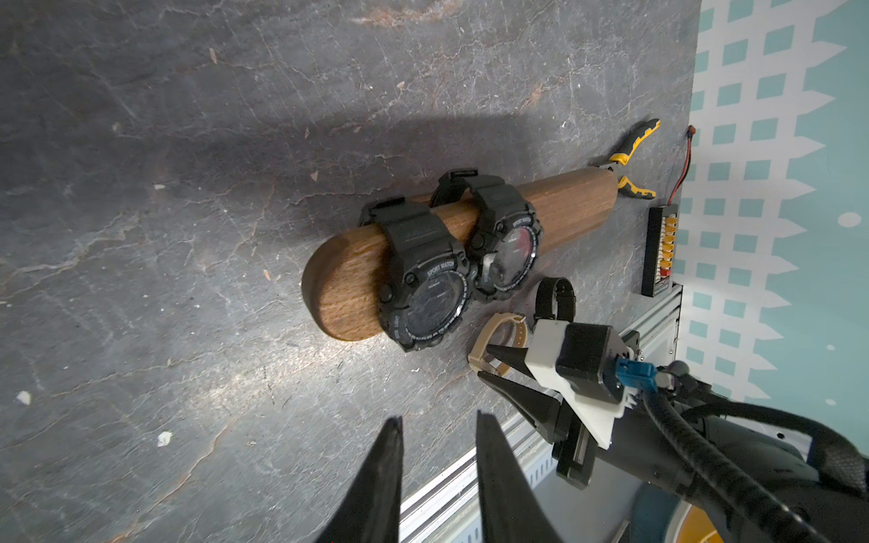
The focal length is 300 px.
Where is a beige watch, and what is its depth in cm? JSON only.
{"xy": [499, 319], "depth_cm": 30.5}
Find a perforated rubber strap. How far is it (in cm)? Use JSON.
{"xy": [553, 289], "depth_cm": 33.9}
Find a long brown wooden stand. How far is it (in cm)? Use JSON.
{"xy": [571, 198], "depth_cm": 21.8}
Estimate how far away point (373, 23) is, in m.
0.203
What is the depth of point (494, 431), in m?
0.084
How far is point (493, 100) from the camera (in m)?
0.272
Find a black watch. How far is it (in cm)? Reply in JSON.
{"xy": [423, 295], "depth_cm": 13.5}
